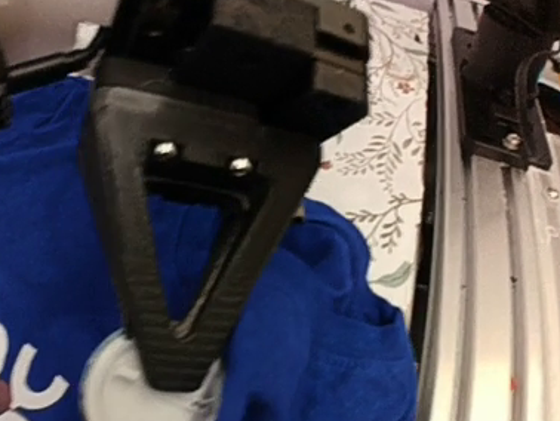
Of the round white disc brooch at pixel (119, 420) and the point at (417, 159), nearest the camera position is the round white disc brooch at pixel (119, 420).
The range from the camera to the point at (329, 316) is 0.197 m.
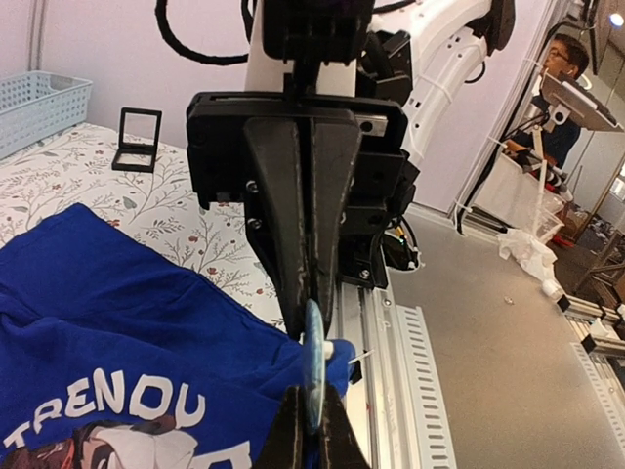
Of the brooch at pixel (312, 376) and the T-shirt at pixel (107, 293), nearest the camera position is the brooch.
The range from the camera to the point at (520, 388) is 0.324 m.
